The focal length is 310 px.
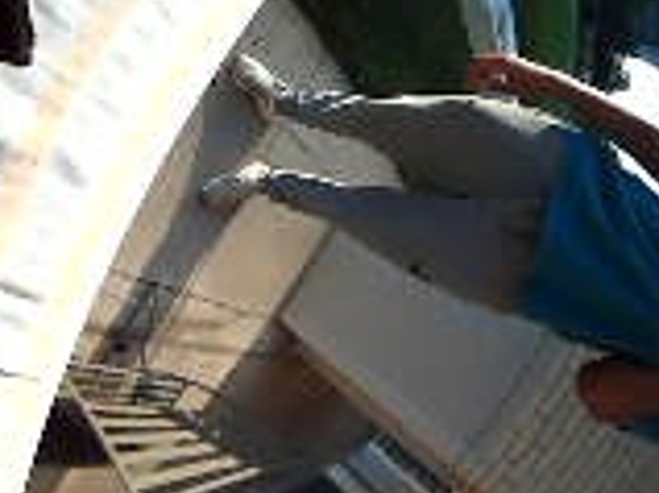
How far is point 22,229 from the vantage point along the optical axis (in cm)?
13.4

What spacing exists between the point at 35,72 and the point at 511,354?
4.961 feet

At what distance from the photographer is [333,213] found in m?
0.83

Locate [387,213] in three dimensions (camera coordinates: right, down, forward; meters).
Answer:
(0.131, -0.073, 0.716)

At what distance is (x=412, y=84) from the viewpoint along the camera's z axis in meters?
1.79

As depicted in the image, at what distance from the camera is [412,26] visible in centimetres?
157.9

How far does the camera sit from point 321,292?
1.65 m

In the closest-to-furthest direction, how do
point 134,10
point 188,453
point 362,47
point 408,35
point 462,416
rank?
point 134,10, point 188,453, point 462,416, point 362,47, point 408,35

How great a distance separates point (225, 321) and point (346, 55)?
52.16 inches

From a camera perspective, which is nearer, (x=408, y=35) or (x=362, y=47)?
(x=362, y=47)

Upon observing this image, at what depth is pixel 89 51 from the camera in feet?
0.43

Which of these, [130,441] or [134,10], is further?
[130,441]

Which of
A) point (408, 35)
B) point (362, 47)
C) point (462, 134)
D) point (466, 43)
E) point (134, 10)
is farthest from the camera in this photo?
point (466, 43)

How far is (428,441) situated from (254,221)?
118.9 centimetres

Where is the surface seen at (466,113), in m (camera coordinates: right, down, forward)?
(0.308, -0.279, 0.649)

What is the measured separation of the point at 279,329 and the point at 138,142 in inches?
66.37

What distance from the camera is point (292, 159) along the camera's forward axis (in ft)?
4.30

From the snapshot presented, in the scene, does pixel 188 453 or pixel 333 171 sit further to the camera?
pixel 333 171

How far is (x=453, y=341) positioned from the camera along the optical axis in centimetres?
132.1

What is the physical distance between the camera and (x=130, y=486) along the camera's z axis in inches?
9.94

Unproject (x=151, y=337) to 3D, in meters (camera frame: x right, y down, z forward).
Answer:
(-0.694, 0.372, 1.079)

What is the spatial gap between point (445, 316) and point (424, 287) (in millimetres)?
160

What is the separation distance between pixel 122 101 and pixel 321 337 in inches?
59.97
